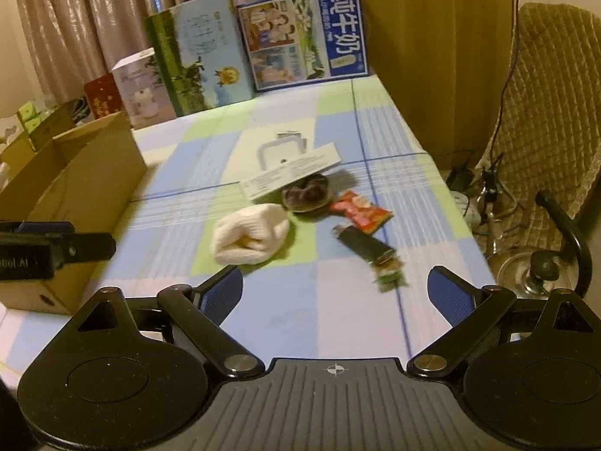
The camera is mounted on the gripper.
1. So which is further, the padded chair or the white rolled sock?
The padded chair
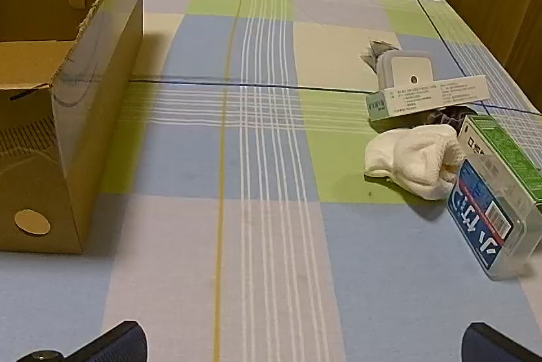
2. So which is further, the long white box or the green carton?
The long white box
